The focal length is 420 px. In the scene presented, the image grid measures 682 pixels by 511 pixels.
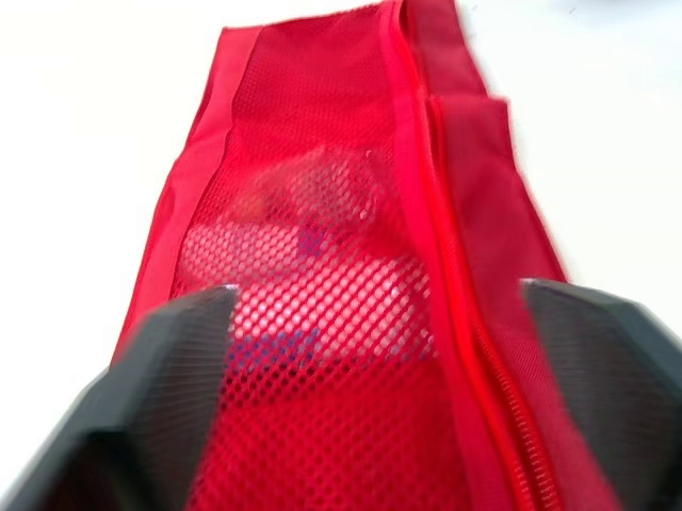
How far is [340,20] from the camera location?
278 millimetres

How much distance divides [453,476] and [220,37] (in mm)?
310

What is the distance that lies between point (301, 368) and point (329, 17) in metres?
0.254

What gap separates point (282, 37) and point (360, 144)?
13.1 centimetres

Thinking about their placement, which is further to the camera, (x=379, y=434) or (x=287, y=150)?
(x=287, y=150)

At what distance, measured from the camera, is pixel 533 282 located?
0.325 feet

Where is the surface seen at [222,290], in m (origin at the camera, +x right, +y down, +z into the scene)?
(-0.027, 0.008, 0.095)

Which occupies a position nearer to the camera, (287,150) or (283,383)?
(283,383)

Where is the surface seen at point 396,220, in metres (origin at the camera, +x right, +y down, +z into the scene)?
(0.019, -0.012, 0.148)

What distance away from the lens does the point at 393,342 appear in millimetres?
122

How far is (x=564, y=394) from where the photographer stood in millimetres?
84

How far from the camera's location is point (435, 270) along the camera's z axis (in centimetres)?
13.5

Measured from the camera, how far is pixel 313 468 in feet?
0.347

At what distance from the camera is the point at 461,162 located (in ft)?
0.586

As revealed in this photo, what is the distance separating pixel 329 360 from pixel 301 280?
1.10 inches

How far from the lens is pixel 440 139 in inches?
6.92

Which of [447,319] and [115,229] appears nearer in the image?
[447,319]

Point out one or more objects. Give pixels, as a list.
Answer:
- mesh (310, 277)
